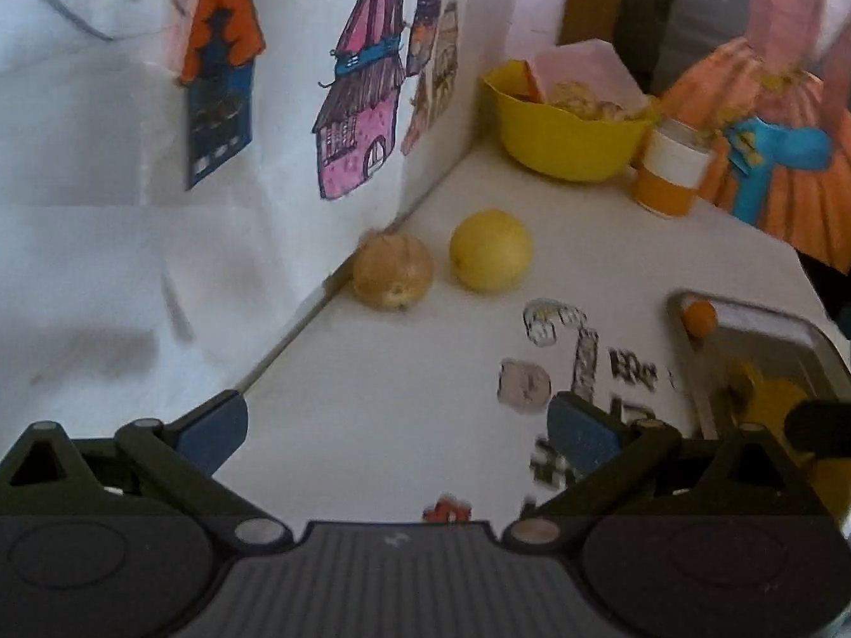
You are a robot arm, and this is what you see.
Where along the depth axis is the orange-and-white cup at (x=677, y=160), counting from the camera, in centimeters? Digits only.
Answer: 44.5
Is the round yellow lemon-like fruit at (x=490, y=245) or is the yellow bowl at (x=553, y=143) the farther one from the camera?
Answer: yellow bowl
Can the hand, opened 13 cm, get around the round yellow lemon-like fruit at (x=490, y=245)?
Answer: Yes.
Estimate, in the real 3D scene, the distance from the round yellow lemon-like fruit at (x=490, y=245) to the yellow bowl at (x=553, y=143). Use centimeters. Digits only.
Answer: 22.6
